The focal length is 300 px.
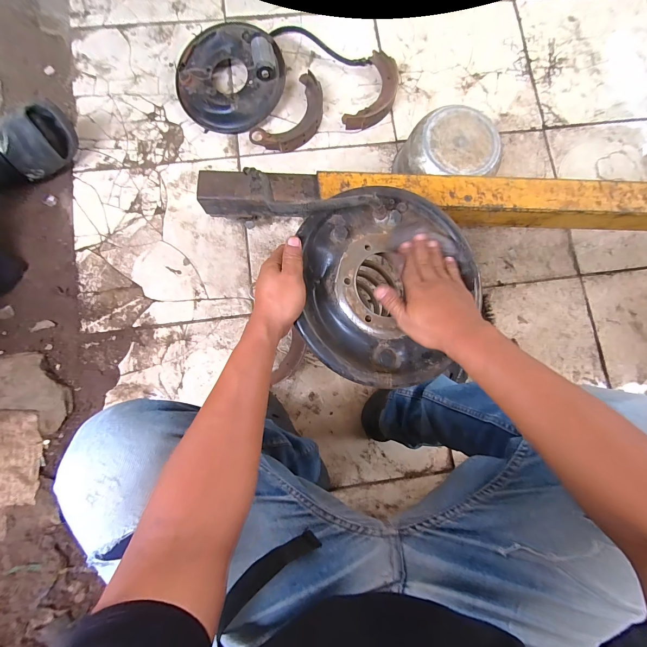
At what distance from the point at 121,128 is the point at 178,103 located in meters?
0.151

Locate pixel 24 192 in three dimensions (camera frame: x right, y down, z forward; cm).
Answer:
(-67.9, -29.8, 69.2)

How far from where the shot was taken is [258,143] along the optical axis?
0.745 metres

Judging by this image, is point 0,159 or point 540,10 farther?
point 540,10

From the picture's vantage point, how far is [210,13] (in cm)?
79.0

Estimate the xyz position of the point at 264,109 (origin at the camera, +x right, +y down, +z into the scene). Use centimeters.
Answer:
(-14.4, -51.8, 73.9)

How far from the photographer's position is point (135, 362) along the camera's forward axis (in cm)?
68.4

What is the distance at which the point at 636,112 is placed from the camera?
79.3 cm

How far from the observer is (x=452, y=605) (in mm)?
304

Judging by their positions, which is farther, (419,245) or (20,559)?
(20,559)

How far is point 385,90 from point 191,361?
0.810 metres

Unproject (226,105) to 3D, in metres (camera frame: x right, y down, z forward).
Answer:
(-0.233, -0.525, 0.733)

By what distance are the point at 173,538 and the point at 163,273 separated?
61.6cm

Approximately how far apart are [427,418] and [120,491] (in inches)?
17.18

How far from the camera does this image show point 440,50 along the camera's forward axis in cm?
80.4

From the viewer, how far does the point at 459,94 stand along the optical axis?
788mm

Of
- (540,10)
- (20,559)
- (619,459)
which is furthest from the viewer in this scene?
(540,10)

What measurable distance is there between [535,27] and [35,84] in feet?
4.216

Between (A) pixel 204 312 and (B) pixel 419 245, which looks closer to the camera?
(B) pixel 419 245

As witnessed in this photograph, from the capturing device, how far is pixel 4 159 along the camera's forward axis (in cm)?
63.9

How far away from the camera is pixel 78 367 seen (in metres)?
0.677

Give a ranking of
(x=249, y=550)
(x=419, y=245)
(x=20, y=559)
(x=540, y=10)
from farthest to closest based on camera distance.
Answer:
(x=540, y=10)
(x=20, y=559)
(x=419, y=245)
(x=249, y=550)

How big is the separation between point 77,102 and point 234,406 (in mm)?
934
